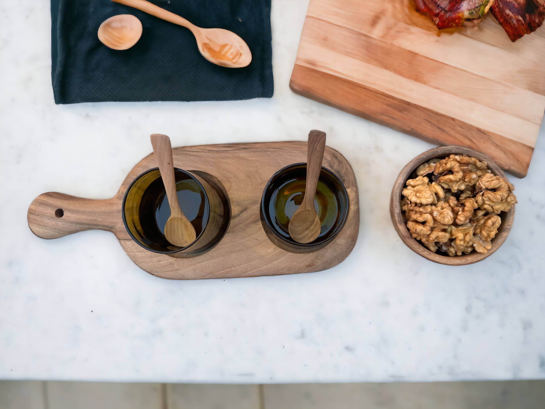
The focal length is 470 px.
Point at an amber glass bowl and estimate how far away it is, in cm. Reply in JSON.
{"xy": [157, 211], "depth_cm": 52.8}
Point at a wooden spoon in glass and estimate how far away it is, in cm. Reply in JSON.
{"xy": [306, 210], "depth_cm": 46.0}
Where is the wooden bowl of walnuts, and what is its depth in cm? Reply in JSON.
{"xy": [453, 205], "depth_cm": 51.6}
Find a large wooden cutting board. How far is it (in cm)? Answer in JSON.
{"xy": [242, 223], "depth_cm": 54.4}
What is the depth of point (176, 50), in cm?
59.2
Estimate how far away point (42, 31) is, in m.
0.620
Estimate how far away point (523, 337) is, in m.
0.586
